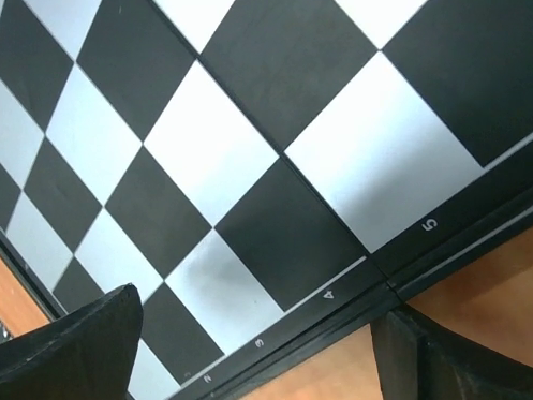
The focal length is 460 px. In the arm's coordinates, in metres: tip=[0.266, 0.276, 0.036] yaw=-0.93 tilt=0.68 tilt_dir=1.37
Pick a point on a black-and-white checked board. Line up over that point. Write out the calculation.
Black-and-white checked board: pixel (218, 146)
Where the gripper would land: (284, 273)
Error right in the picture ≈ -0.025 m
Error up in the picture ≈ 0.044 m
Picture right, in the arm's axes = (cos(yaw), sin(yaw)) = (cos(-0.93), sin(-0.93)) = (0.598, -0.802)
Picture up, in the arm's axes = (-sin(yaw), cos(yaw)) = (0.802, 0.598)
Move = error right × picture right + error up × picture up = -0.025 × (0.598, -0.802) + 0.044 × (0.802, 0.598) = (0.020, 0.046) m
Goal = tip + move = (0.266, 0.276) + (0.020, 0.046) = (0.286, 0.322) m
Distance to move = √(0.020² + 0.046²) = 0.050 m
Lined up to begin with (within 0.02 m)? 0.050 ≥ 0.02, so no
